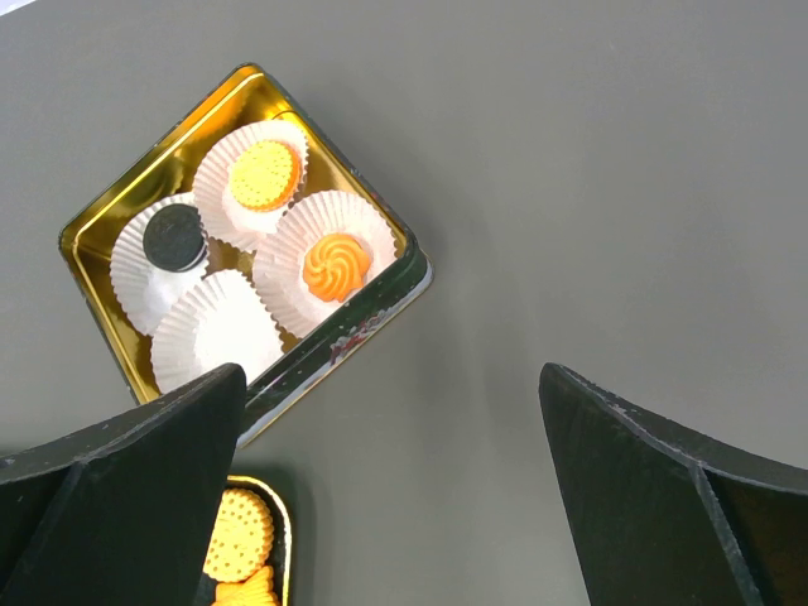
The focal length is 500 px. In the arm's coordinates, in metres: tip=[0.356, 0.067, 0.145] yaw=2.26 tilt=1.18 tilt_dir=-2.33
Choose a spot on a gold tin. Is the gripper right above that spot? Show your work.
Gold tin: at (89, 272)
Going straight down, the gripper lands at: (464, 410)
Gap right in the image ≈ -0.227 m
Gap up in the image ≈ 0.086 m
Image right, in the arm's axes = (cos(yaw), sin(yaw)) = (cos(2.26), sin(2.26)) = (-0.636, 0.772)
Image up, in the arm's axes = (-sin(yaw), cos(yaw)) = (-0.772, -0.636)
Move = gap right × image right + gap up × image up = -0.227 × (-0.636, 0.772) + 0.086 × (-0.772, -0.636) = (0.078, -0.230) m
Goal = tip + move = (0.356, 0.067) + (0.078, -0.230) = (0.434, -0.163) m
Distance to move = √(0.078² + (-0.230)²) = 0.243 m
Lined up (within 0.02 m)? 0.243 ≥ 0.02, so no
